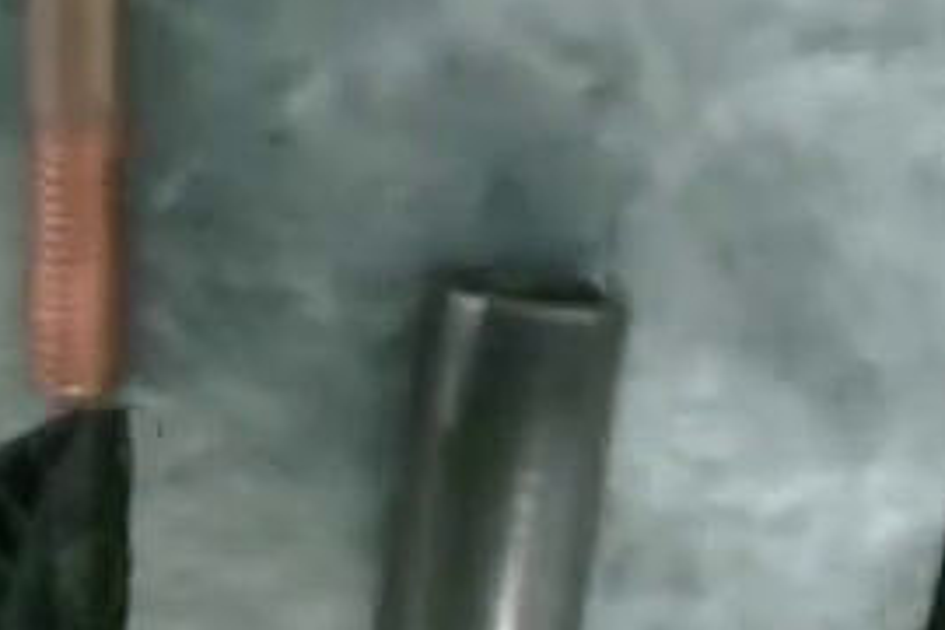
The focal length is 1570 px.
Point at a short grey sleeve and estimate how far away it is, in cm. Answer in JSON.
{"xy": [502, 484], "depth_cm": 12.7}
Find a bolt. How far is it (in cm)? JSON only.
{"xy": [68, 19], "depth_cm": 13.7}
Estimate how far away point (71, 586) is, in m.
0.11
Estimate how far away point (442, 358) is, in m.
0.13
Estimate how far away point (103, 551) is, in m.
0.11
